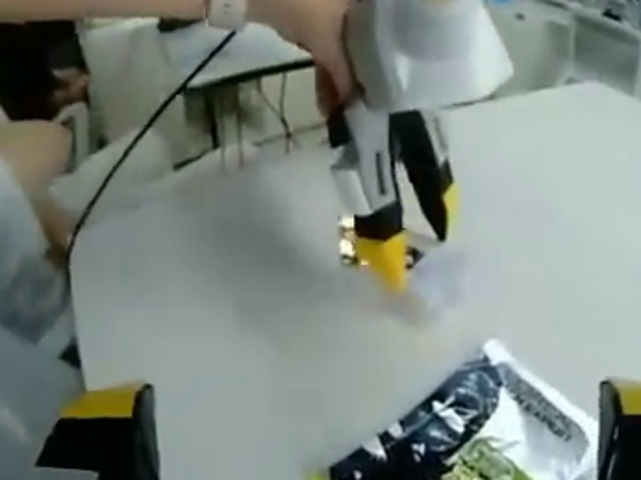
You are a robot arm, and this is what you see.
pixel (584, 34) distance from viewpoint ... 140.1 cm
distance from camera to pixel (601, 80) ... 140.4 cm
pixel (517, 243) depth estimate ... 33.4 cm
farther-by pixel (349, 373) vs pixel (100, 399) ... 15.5 cm
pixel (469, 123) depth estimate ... 53.8 cm
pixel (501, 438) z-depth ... 19.8 cm
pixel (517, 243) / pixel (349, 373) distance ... 20.5 cm
